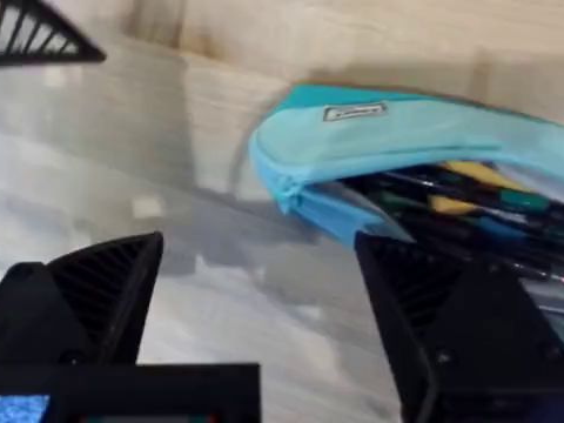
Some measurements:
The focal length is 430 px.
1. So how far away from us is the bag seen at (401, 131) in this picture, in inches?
8.2 in
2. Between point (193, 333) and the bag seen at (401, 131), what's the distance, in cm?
21.5 cm
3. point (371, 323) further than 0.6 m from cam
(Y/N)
N
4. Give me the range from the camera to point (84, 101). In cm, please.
30.0 cm
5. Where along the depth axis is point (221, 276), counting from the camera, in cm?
31.1 cm
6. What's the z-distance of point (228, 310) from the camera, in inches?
12.4 in
